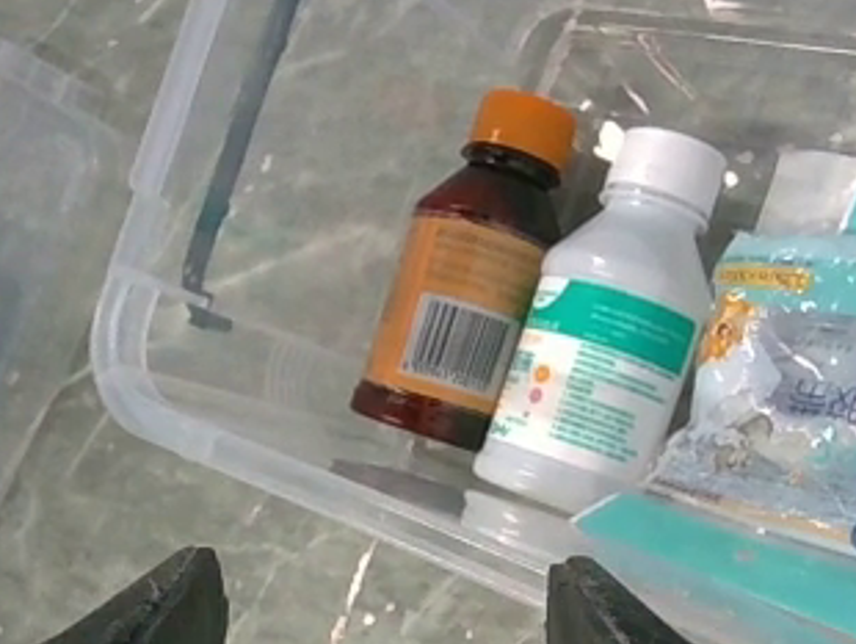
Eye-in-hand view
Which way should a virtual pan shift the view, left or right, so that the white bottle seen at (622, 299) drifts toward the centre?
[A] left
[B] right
B
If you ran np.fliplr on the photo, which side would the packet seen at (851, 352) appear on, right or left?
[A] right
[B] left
B
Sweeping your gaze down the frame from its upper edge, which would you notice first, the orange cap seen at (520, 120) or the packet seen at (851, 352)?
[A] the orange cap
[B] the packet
A
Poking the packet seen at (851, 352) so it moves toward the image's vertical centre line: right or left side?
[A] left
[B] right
B
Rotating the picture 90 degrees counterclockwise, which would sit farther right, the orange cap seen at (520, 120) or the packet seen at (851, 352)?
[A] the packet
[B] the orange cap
A
